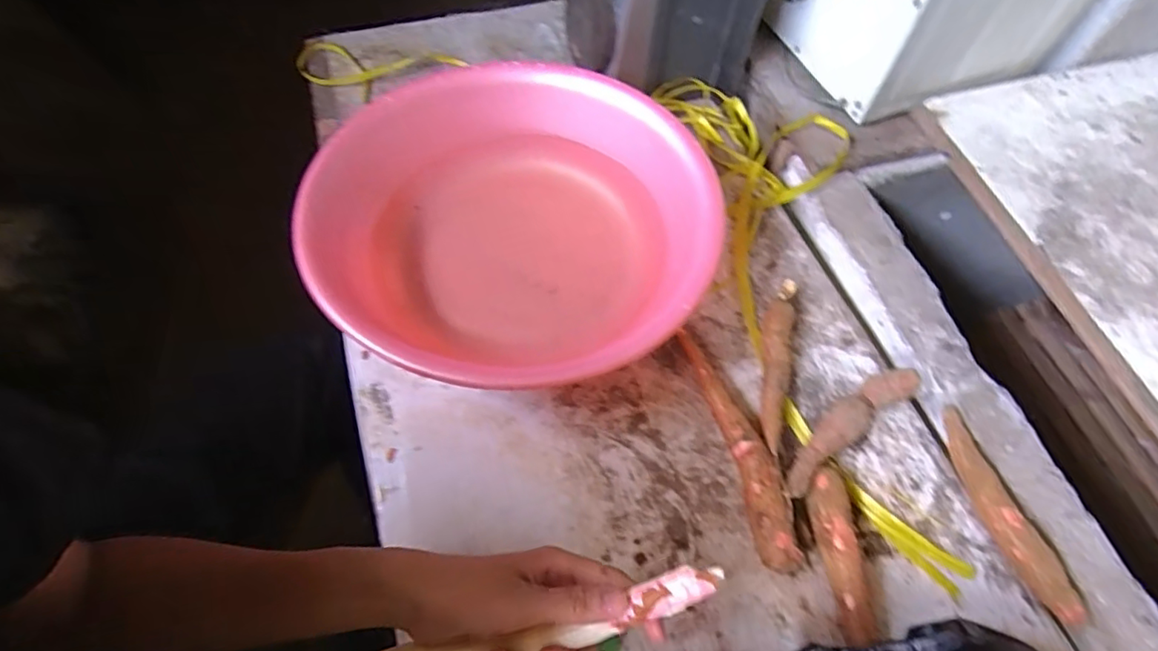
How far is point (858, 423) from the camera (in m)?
0.55
